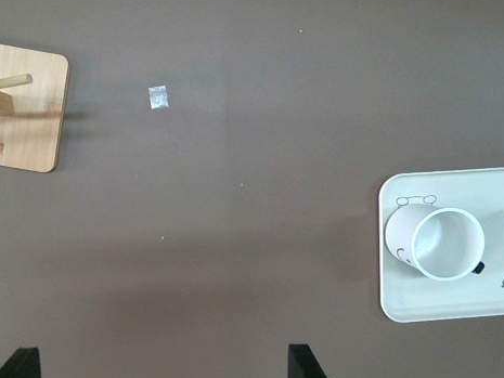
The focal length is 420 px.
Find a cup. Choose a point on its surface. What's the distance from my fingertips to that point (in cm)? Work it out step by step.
Where the fingertips would meet: pixel (166, 355), depth ~ 16.4 cm
Cup: pixel (441, 240), depth ~ 60.5 cm
Forward = object depth - fingertip depth = 60.5 - 16.4 = 44.1 cm
Right of the fingertips ~ 37.1 cm
Down from the fingertips ~ 0.2 cm
Straight-line distance = sqrt(forward**2 + right**2 + down**2) = sqrt(44.1**2 + 37.1**2 + 0.2**2) = 57.6 cm
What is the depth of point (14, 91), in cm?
56.4
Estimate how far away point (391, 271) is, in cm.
60.9
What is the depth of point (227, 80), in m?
0.579
